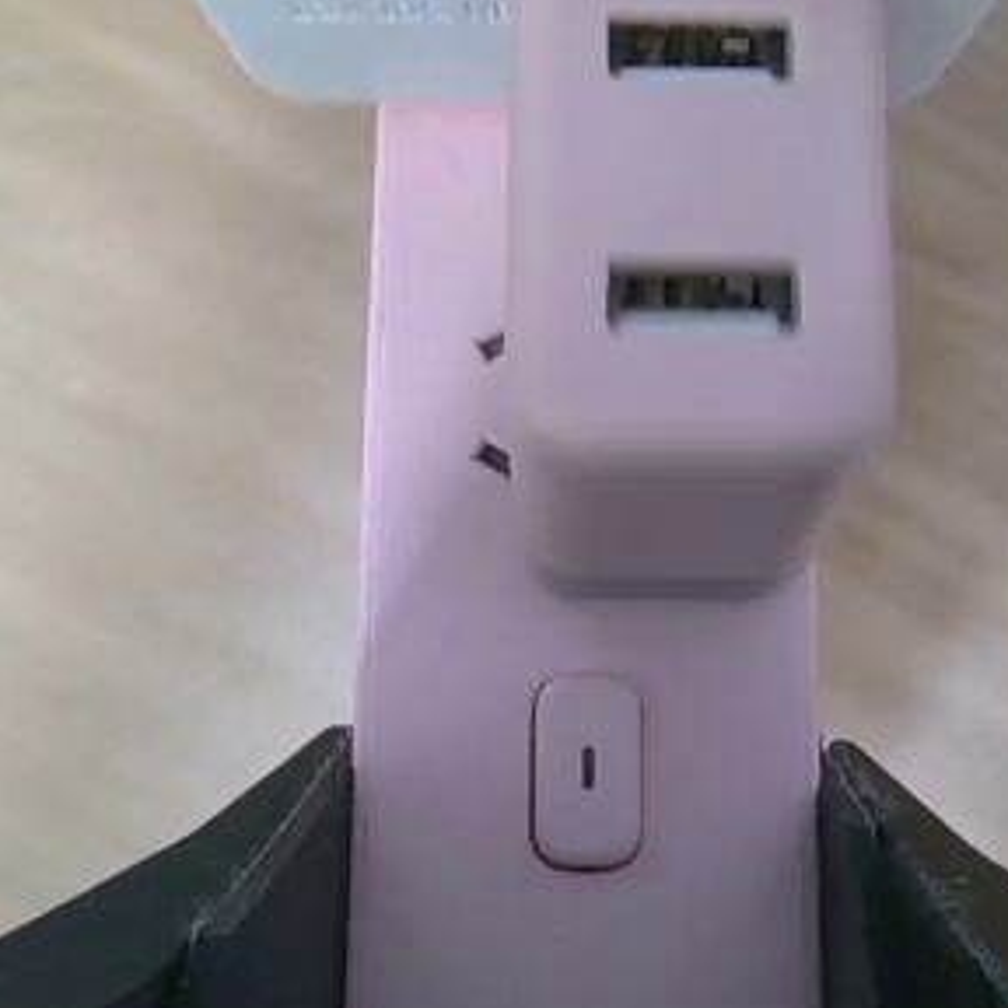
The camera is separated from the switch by thirteen centimetres.
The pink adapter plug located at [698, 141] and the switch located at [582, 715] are five centimetres apart.
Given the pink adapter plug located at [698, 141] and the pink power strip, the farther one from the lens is the pink power strip.
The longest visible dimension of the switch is two centimetres.
